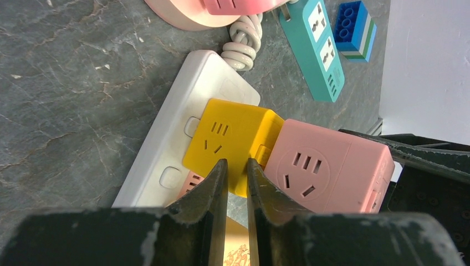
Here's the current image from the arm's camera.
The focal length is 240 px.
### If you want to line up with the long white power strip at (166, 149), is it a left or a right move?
left

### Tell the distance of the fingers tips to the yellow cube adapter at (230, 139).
0.021 metres

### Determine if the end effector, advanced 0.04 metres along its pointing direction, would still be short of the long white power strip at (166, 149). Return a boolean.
false

